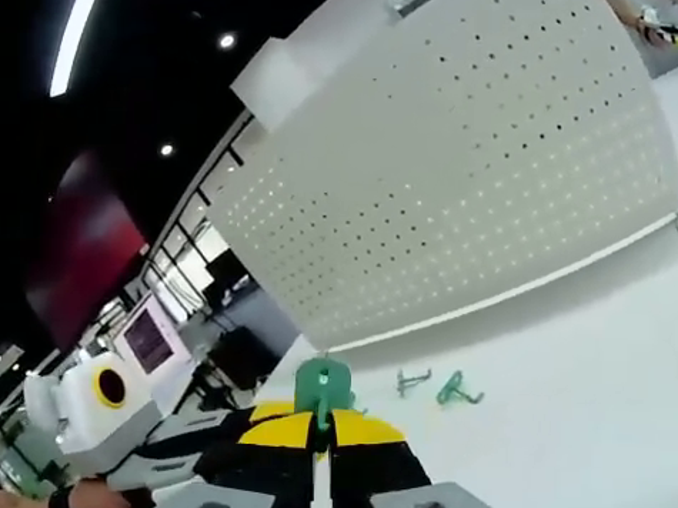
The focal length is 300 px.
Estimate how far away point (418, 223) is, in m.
0.375
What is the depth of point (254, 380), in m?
2.772
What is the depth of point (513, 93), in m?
0.236
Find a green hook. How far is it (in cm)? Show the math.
Position in the image: (323, 384)
Opposite edges: (294, 394), (353, 394)
Span in the image = 353 - 294 = 59 px
True span ≈ 2.6 cm
Depth = focal length * true span / span in the image = 300 * 2.6 / 59 = 13.2 cm
